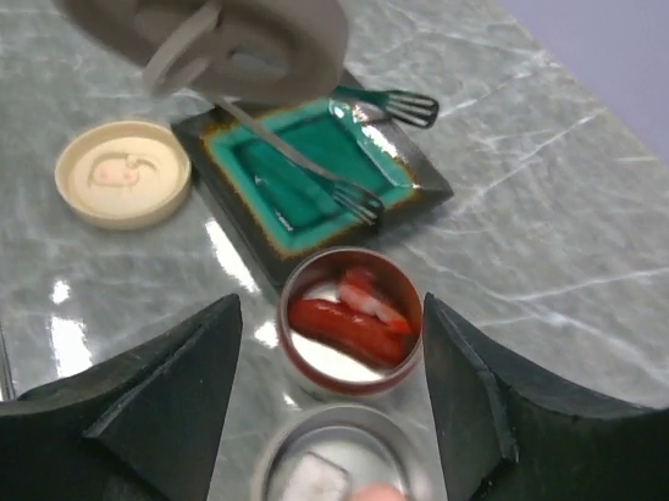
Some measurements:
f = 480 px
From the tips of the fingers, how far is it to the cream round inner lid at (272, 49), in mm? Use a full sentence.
The distance separating the cream round inner lid at (272, 49) from the fingertips is 105 millimeters.

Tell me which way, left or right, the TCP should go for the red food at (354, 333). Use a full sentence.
With respect to the fingers, the red food at (354, 333) is located on the right.

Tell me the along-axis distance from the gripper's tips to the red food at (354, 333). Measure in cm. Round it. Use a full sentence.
The red food at (354, 333) lies ahead of the gripper tips, along the gripper axis, by 11 centimeters.

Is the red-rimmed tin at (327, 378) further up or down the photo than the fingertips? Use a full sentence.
In the photo, the red-rimmed tin at (327, 378) appears further down.

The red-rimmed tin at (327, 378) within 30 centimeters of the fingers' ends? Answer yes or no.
Yes

